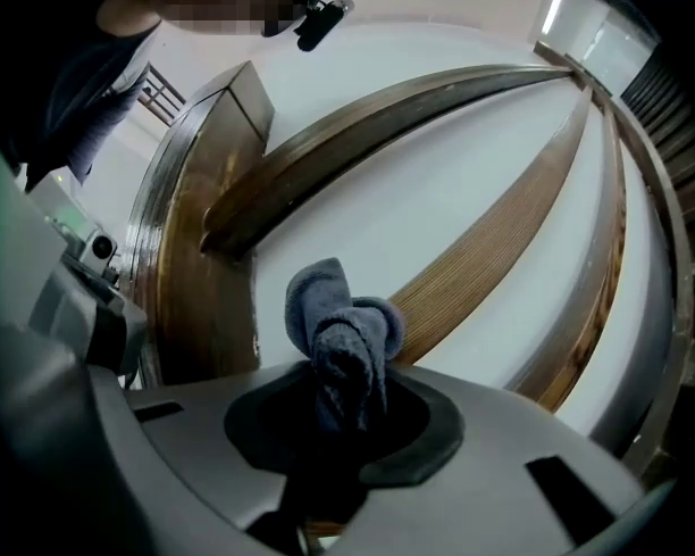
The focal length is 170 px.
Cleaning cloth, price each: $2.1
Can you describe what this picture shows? A wide-angle view past a grey gripper shows a bunched-up cloth in front of brown wooden beams and white surfaces, with part of a person at the upper left.
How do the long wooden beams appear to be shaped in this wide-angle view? Long and curved
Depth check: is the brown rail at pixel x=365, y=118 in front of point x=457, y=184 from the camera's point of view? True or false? True.
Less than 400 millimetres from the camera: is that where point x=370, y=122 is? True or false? True.
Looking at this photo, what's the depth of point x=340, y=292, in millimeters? 107
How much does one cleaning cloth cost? $2.1
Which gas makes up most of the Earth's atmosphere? Nitrogen makes up most of the Earth's atmosphere.
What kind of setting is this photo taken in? Indoors, beside wooden beams
